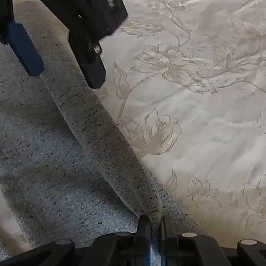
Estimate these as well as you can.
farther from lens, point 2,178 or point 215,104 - point 215,104
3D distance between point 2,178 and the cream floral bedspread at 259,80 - 25.8 centimeters
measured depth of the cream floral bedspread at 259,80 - 26.5 centimeters
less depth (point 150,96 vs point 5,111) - point 5,111
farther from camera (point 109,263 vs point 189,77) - point 189,77
